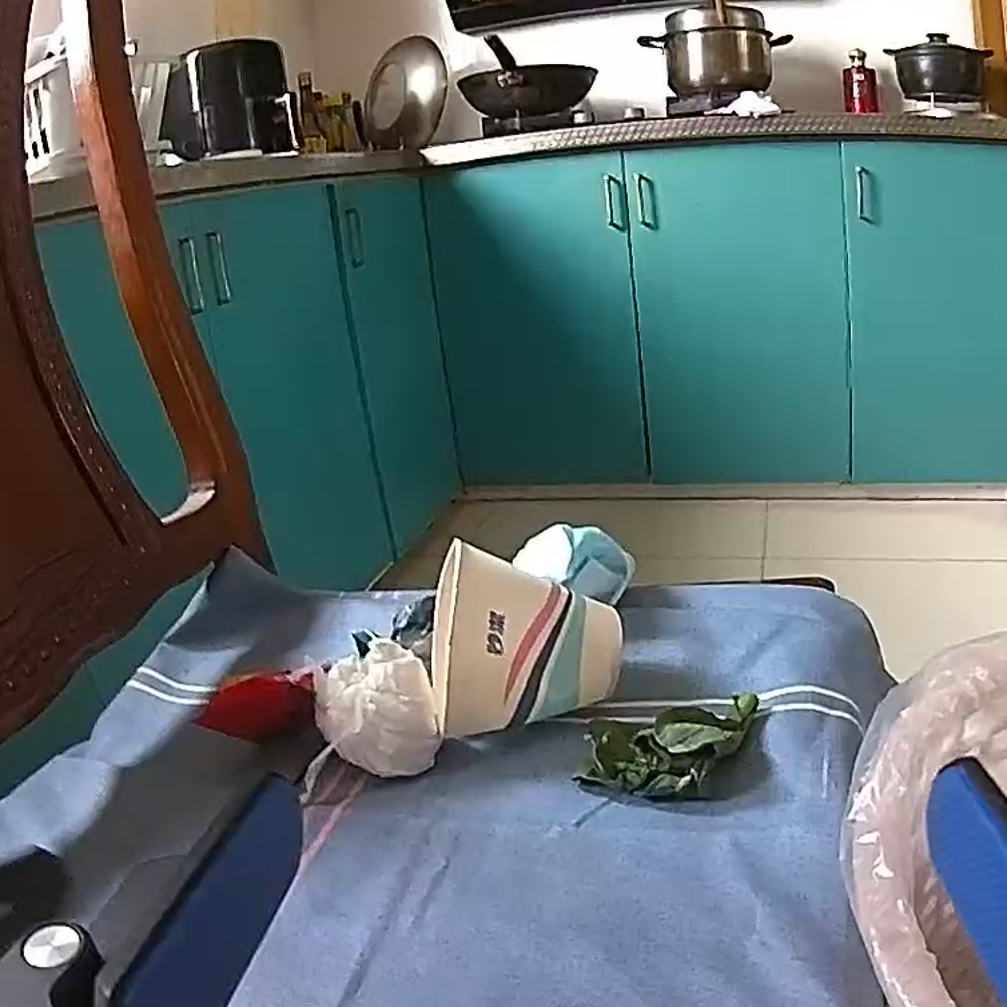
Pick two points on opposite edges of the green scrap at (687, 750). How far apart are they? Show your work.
Real span: about 7.4 cm
Endpoints: (581, 770), (745, 740)
Apparent span = sqrt((745 - 581)^2 + (770 - 740)^2) = 167 px
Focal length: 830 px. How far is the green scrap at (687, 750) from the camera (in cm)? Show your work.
Distance from the camera = focal length * real span / apparent span = 830 * 7.4 / 167 = 36.8 cm
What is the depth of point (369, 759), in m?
0.365
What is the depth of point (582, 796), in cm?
35.1
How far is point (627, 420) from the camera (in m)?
1.684
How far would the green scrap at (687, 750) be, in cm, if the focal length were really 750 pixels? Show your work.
Distance from the camera = focal length * real span / apparent span = 750 * 7.4 / 167 = 33.2 cm
